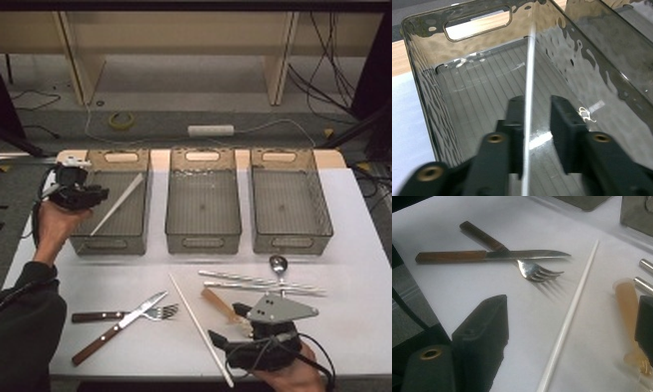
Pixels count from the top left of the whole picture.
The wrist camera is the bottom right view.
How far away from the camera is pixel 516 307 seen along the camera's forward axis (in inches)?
8.78

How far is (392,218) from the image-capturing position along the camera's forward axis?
413 mm

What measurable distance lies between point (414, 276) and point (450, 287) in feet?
0.205

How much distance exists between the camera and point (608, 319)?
188mm

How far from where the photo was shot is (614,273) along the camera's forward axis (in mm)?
221

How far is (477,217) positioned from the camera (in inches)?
14.05

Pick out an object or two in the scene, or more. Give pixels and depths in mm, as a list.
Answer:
- tabletop [441, 235]: 345 mm
- white stick [566, 324]: 196 mm

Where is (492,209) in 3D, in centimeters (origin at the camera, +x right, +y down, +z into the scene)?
(-4.8, -13.9, 36.5)

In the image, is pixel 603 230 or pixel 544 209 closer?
pixel 603 230

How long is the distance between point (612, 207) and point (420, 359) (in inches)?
12.41

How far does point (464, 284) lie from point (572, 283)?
0.411 ft

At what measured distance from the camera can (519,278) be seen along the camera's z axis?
250mm

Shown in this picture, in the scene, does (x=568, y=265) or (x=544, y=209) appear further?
(x=544, y=209)

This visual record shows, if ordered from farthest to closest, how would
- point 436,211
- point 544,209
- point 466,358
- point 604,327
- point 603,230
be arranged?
point 436,211 → point 544,209 → point 603,230 → point 604,327 → point 466,358

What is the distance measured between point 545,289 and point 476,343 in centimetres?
16.7

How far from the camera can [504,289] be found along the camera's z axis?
9.56 inches

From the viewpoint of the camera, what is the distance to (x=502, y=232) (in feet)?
1.035

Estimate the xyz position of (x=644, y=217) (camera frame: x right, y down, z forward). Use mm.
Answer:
(141, -89, 232)
